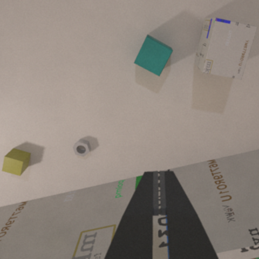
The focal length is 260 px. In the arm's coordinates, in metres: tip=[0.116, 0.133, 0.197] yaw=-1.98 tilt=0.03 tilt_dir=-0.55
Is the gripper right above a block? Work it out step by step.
Block: at (16, 161)
Going straight down, the gripper lands at: (155, 70)
Gap right in the image ≈ -0.238 m
Gap up in the image ≈ -0.151 m
Image right, in the arm's axes = (cos(yaw), sin(yaw)) = (cos(-1.98), sin(-1.98)) = (-0.398, -0.917)
Image up, in the arm's axes = (-sin(yaw), cos(yaw)) = (0.917, -0.398)
Move = gap right × image right + gap up × image up = -0.238 × (-0.398, -0.917) + (-0.151) × (0.917, -0.398) = (-0.044, 0.278) m
Goal = tip + move = (0.116, 0.133) + (-0.044, 0.278) = (0.072, 0.411) m
Length of the move = √((-0.044)² + 0.278²) = 0.281 m
Lined up (within 0.02 m)? 0.281 ≥ 0.02, so no
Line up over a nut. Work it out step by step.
Nut: at (80, 151)
Going straight down, the gripper lands at: (155, 70)
Gap right in the image ≈ -0.136 m
Gap up in the image ≈ -0.146 m
Image right, in the arm's axes = (cos(yaw), sin(yaw)) = (cos(-1.98), sin(-1.98)) = (-0.398, -0.917)
Image up, in the arm's axes = (-sin(yaw), cos(yaw)) = (0.917, -0.398)
Move = gap right × image right + gap up × image up = -0.136 × (-0.398, -0.917) + (-0.146) × (0.917, -0.398) = (-0.080, 0.183) m
Goal = tip + move = (0.116, 0.133) + (-0.080, 0.183) = (0.036, 0.316) m
Length of the move = √((-0.080)² + 0.183²) = 0.200 m
Lined up before moving (within 0.02 m)? 0.200 ≥ 0.02, so no
